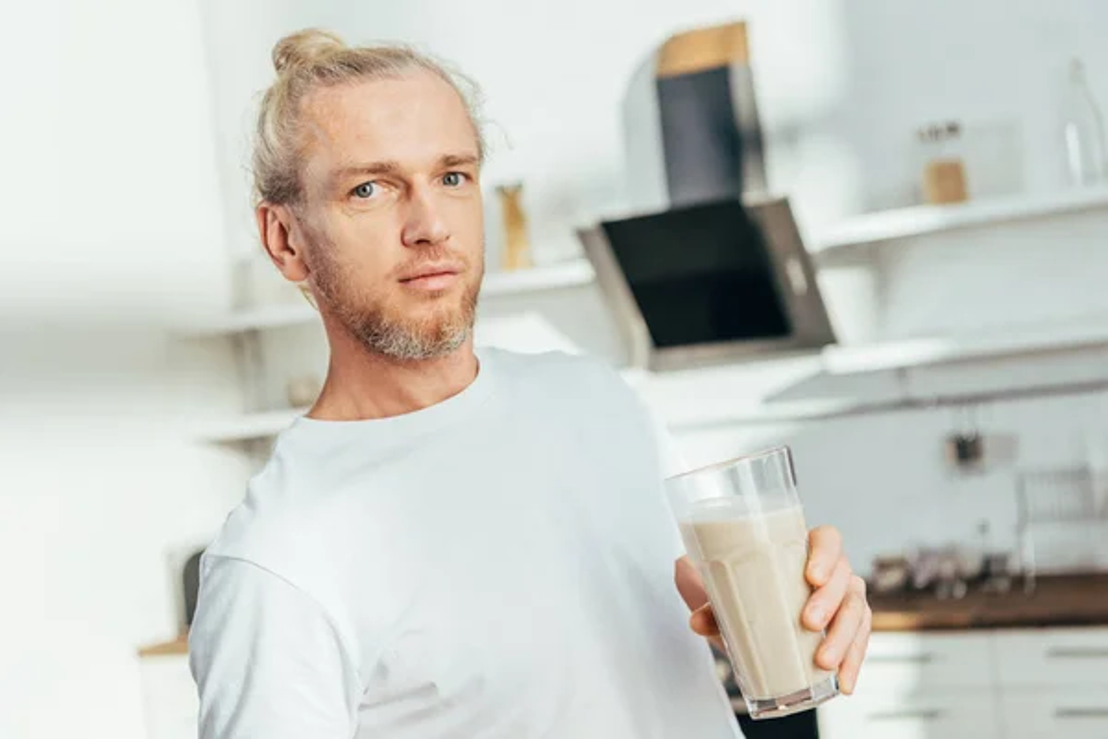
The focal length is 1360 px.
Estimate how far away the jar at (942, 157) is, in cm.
345.5
